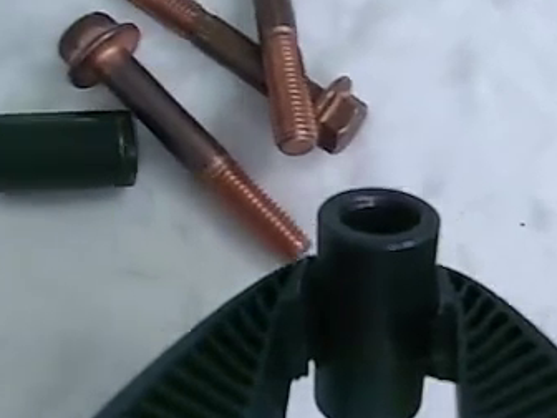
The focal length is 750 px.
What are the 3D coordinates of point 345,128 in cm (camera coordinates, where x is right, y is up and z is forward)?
(1.7, 2.1, 19.4)

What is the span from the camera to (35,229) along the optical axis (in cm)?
19.2

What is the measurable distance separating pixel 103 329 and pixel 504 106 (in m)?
0.119

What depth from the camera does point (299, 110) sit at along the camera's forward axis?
184 mm

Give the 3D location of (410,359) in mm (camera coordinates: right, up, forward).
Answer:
(22, -25, 123)

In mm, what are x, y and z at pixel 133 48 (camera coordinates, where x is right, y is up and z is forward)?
(-37, 42, 202)

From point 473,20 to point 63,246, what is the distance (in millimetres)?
125

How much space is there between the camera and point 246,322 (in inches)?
4.54

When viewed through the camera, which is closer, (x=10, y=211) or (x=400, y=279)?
(x=400, y=279)

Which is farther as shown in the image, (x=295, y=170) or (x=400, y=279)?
(x=295, y=170)

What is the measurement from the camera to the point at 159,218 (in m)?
0.194

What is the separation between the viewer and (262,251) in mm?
194

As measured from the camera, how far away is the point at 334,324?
122mm

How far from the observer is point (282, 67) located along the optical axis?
0.620 feet

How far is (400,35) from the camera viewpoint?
0.206 m

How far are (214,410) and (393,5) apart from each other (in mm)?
144

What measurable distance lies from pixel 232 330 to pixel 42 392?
0.281ft

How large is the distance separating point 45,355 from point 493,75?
13.5 centimetres

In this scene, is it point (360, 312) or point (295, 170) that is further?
point (295, 170)

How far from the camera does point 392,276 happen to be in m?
0.114

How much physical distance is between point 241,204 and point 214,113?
2.8 centimetres
